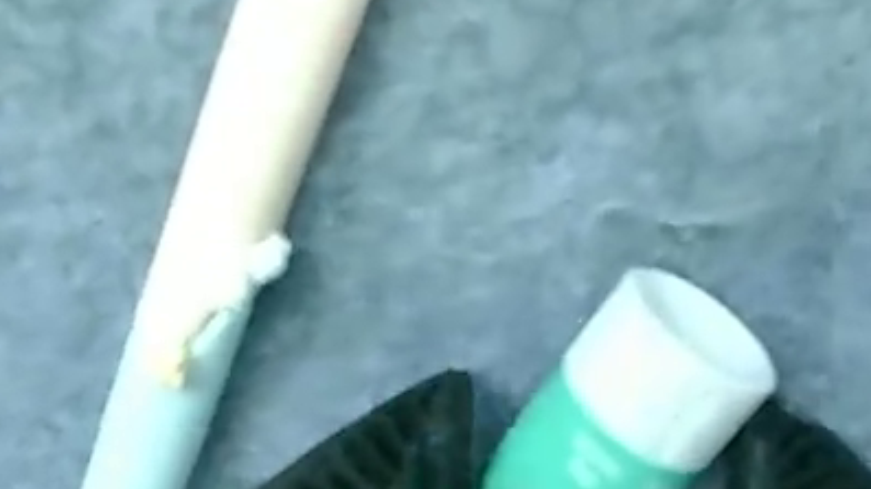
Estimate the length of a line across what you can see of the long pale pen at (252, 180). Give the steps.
Real span ~ 1.2 cm
Edges: (187, 158), (295, 195)
Span in pixels = sqrt((295 - 187)**2 + (195 - 158)**2) = 114 px
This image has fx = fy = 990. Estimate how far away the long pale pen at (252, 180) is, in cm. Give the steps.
Distance = focal length * real span / span in pixels = 990 * 1.2 / 114 = 10.4 cm
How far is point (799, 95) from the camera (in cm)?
10.6
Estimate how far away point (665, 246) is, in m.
0.113
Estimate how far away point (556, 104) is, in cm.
10.9
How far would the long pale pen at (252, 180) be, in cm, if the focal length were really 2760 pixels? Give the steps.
Distance = focal length * real span / span in pixels = 2760 * 1.2 / 114 = 29.1 cm
